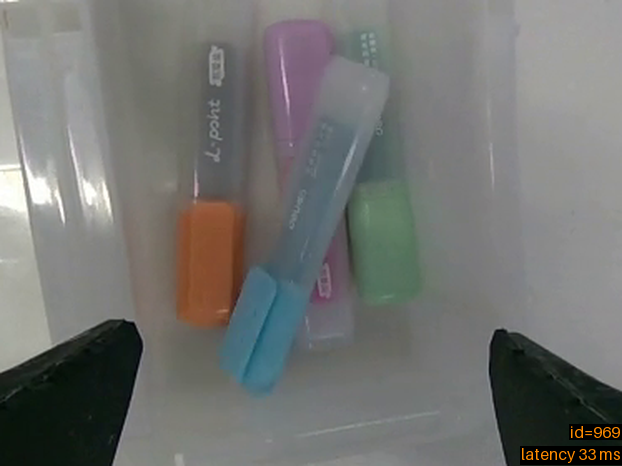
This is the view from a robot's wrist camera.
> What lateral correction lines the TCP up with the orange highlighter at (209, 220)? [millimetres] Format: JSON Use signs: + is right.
{"right_mm": -38}
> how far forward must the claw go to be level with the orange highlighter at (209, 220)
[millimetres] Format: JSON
{"value_mm": 74}
